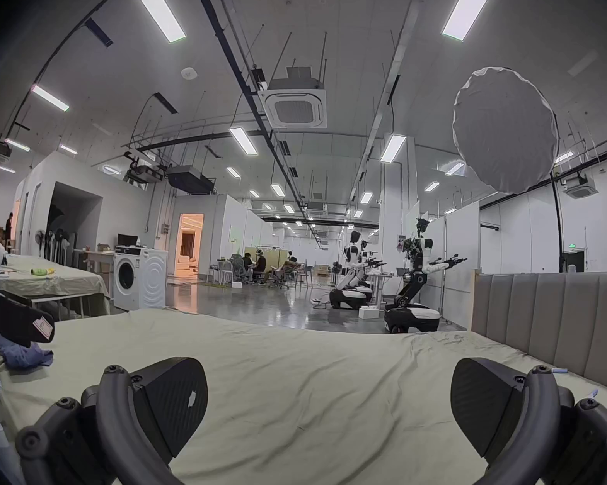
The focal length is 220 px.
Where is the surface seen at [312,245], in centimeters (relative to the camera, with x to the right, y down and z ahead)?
(35.5, 12.8, 867.7)

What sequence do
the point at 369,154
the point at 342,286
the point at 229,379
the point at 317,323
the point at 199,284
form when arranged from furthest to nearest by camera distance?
the point at 369,154 → the point at 199,284 → the point at 342,286 → the point at 317,323 → the point at 229,379

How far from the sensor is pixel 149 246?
676.0 cm

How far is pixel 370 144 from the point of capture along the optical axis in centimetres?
555.7

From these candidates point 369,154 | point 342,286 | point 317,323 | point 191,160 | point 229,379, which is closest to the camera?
point 229,379

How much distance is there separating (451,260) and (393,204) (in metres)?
4.376

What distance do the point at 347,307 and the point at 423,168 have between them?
655.0 cm

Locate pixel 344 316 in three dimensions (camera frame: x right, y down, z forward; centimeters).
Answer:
(69.8, 127.2, 360.2)

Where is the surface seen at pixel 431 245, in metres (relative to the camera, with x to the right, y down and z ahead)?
(1.540, 0.021, 2.352)

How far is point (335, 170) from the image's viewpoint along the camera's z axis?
891.8 cm

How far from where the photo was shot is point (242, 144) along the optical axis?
4799 mm

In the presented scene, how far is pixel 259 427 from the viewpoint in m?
0.321

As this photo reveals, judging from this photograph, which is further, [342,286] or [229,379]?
[342,286]

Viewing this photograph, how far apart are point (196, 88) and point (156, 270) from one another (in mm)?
5239

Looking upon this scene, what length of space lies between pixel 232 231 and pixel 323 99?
625.7cm

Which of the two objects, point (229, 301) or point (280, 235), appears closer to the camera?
point (229, 301)

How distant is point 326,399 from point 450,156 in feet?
29.886

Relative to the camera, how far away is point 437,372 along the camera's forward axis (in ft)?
1.794

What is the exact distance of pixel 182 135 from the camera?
6885 millimetres

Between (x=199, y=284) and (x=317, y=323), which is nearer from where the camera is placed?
(x=317, y=323)

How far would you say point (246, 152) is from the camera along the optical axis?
5247 mm

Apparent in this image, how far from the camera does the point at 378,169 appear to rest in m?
7.412

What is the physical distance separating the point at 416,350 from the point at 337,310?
11.108 feet
